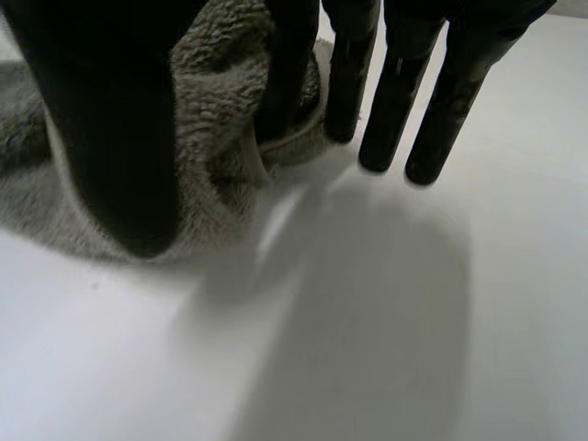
i need the depth for the point at (494, 403)
(in m)
Answer: 0.166
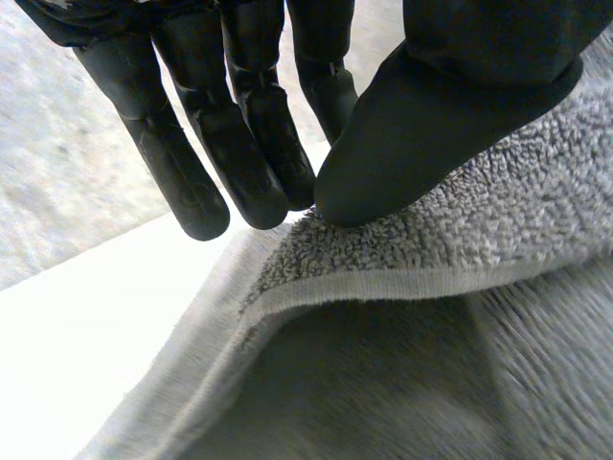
i need the depth for the point at (72, 97)
(in m)
Answer: 0.550
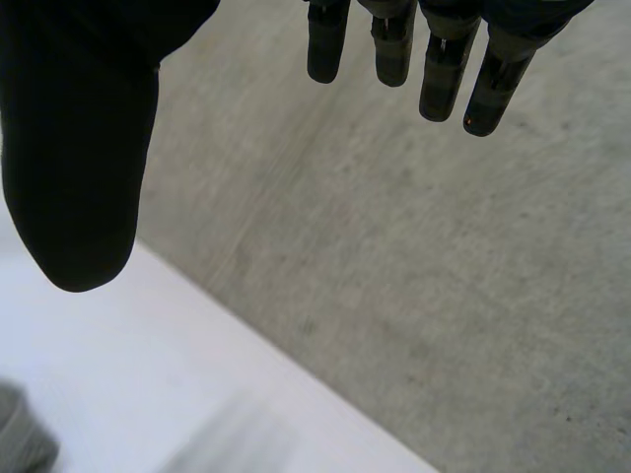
i need the depth for the point at (577, 182)
(in m)
Answer: 0.605
